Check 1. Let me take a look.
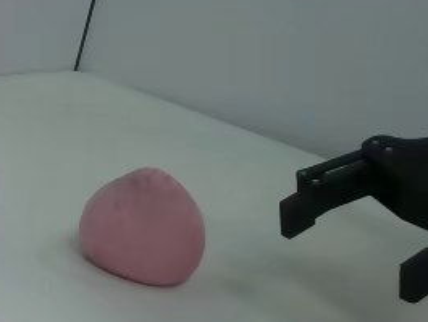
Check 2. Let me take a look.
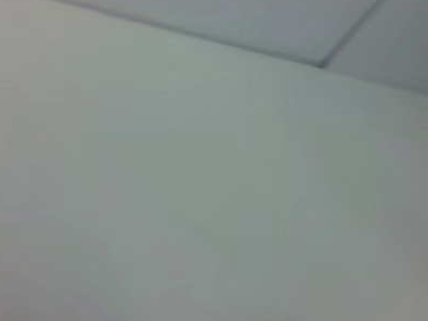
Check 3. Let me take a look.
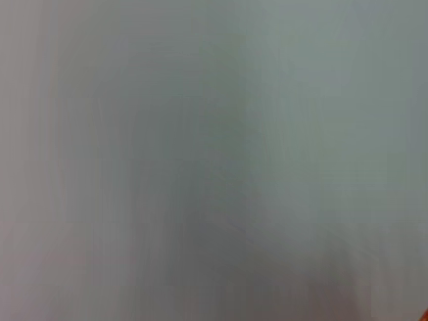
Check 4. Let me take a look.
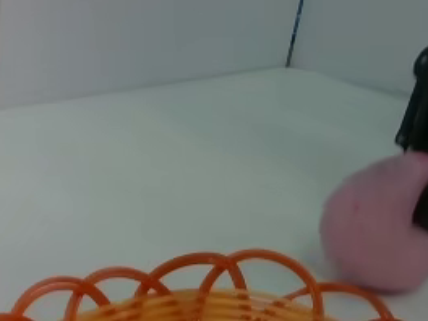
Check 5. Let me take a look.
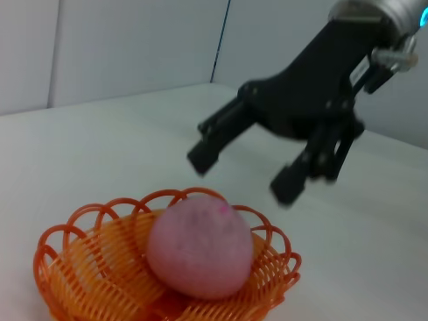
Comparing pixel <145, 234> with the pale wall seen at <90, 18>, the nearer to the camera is pixel <145, 234>.
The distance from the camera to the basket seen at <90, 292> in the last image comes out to 29.0 centimetres.
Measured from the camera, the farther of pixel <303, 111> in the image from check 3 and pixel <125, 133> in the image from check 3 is pixel <303, 111> in the image from check 3.
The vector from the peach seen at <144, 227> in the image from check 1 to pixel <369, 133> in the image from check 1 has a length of 44.5 centimetres.
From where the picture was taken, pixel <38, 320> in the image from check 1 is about 40.9 centimetres away.
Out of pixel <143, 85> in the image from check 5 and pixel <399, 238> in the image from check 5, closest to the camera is pixel <399, 238> in the image from check 5.
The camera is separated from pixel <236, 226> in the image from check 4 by 50.7 centimetres.
